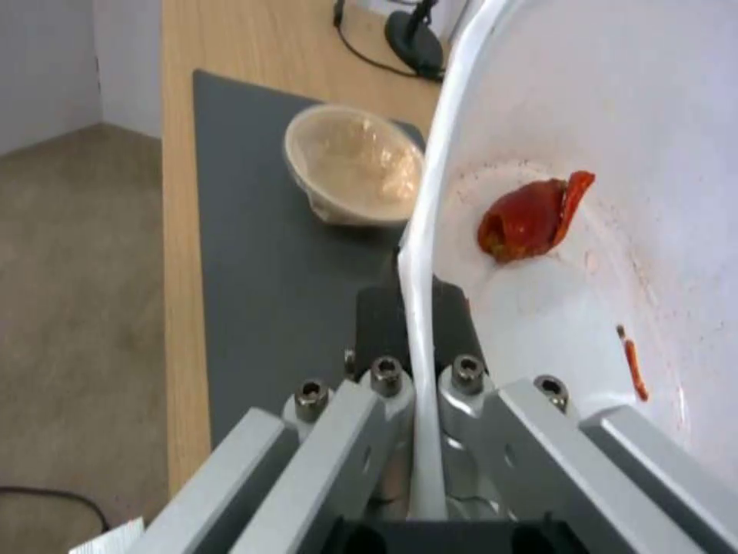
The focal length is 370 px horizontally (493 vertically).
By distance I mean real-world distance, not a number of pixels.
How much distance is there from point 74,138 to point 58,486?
835mm

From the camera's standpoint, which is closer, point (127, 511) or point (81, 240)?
point (127, 511)

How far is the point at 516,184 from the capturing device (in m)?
0.187

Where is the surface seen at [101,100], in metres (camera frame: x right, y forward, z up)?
(-0.875, 1.204, 0.426)

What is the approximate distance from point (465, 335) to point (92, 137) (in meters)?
1.540

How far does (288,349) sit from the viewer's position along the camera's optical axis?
1.338 ft

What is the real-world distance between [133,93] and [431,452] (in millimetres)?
1455

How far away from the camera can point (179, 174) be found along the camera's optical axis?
451 mm

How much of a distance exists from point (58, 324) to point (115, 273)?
172 millimetres

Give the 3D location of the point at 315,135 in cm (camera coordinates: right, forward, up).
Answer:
(-7.2, 49.3, 13.9)

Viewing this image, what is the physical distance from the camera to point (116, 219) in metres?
1.172

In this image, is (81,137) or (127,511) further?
(81,137)

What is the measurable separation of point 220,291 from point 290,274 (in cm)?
8.3

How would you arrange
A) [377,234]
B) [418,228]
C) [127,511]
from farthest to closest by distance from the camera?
[127,511]
[377,234]
[418,228]

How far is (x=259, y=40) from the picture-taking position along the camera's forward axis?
0.632 meters

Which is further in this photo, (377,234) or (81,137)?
(81,137)

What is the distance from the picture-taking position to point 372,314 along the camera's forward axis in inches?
4.57

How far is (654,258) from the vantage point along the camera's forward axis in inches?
7.57

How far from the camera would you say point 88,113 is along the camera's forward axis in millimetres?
1200

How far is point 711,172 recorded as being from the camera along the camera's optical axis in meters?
0.174

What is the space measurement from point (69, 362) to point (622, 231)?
121.3cm

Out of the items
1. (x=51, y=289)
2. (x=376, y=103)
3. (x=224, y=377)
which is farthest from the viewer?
(x=51, y=289)

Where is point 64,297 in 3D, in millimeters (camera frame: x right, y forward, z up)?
(-847, 1024, -47)
